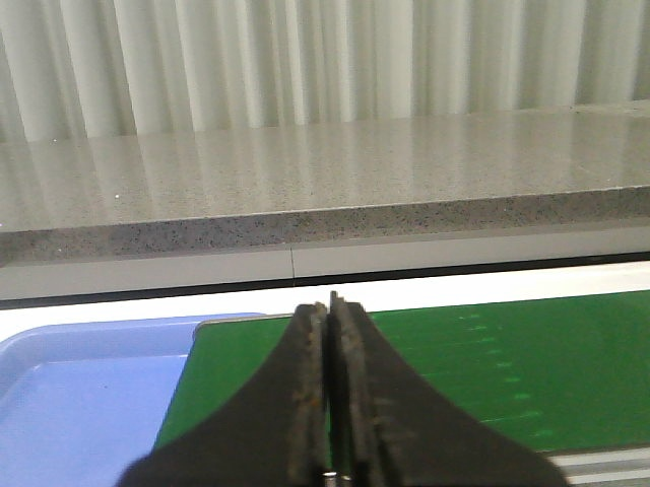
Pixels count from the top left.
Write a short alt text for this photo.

A dark gripper reaches over a white surface holding a green board and a blue tray, with a speckled stone-like counter behind.

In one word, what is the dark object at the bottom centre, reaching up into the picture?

Gripper

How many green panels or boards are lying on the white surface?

There is one green panel.

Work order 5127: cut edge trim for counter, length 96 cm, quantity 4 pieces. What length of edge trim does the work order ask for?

The work order asks for a length of 96 cm.

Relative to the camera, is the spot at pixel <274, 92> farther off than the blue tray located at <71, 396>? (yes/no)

yes

